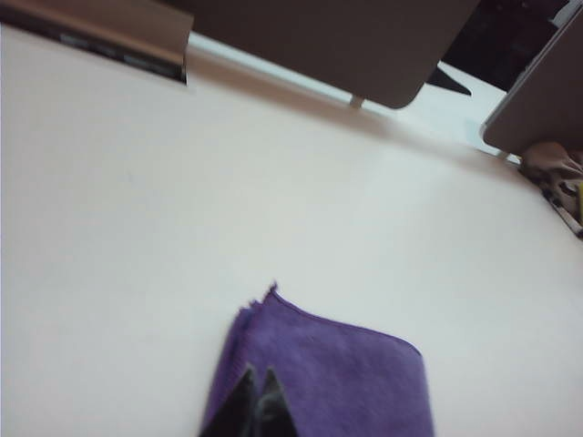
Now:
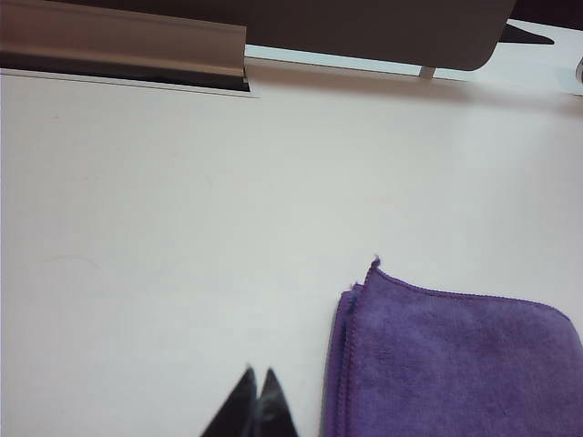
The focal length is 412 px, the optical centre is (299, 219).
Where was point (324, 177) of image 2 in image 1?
[245, 189]
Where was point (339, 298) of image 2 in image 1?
[237, 313]
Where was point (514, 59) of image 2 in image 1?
[433, 104]
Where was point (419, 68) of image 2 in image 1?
[350, 96]
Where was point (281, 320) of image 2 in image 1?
[179, 327]
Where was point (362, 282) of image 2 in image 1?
[260, 302]
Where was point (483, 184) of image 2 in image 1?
[381, 220]
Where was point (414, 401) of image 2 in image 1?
hidden
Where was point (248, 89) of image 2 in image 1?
[184, 80]
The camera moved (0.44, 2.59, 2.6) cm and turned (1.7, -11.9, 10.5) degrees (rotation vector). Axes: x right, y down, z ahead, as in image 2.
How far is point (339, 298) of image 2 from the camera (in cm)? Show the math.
Match in image 1: (237, 313)
Lens distortion: small
Corrected for the turn = (237, 313) rotated by (-1.7, 11.9, -10.5) degrees = (342, 327)
Shift in y = 327 - 298 = 29 px
Pixels from centre = 327 - 219 = 108 px
Depth = (focal length * move down - pixels from centre * move ahead) / shift = (412 * 2.59 - 108 * 2.6) / 29 = (1067.08 - 280.8) / 29 = 786.28 / 29 = 27.1 cm
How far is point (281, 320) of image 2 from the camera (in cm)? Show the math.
Match in image 1: (179, 327)
Lens distortion: small
Corrected for the turn = (179, 327) rotated by (-1.7, 11.9, -10.5) degrees = (289, 348)
Shift in y = 348 - 320 = 28 px
Pixels from centre = 348 - 219 = 129 px
Depth = (focal length * move down - pixels from centre * move ahead) / shift = (412 * 2.59 - 129 * 2.6) / 28 = (1067.08 - 335.4) / 28 = 731.68 / 28 = 26.1 cm
